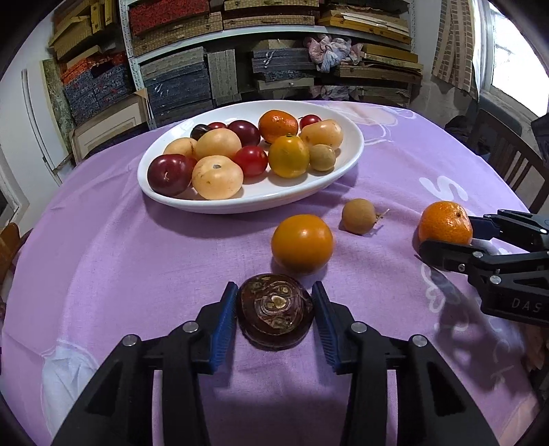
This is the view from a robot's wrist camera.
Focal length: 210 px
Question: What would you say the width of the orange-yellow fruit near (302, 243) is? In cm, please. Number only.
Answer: 3.7

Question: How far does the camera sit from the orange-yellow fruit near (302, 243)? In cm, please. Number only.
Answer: 11.4

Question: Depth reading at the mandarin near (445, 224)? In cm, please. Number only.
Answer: 11.3

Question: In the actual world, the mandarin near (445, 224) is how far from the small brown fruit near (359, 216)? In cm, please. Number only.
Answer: 6.6

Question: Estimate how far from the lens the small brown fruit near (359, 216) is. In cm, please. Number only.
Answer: 14.1

